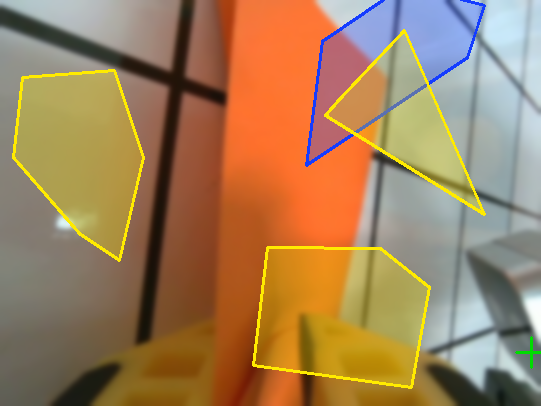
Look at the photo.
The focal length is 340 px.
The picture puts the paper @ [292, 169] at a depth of 105 millimeters.
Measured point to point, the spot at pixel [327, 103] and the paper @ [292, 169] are 29 millimeters apart.
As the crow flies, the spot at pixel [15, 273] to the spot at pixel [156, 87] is 53 millimeters.
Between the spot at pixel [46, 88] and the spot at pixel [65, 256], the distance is 37 millimeters.
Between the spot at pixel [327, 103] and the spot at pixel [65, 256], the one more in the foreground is the spot at pixel [65, 256].
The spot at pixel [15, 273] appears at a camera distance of 69 millimeters.
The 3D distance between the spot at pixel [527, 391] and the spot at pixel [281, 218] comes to 130 millimeters.
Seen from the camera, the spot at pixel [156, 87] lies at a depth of 86 millimeters.
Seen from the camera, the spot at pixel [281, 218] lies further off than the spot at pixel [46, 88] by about 32 millimeters.
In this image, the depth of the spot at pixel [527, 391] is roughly 137 millimeters.
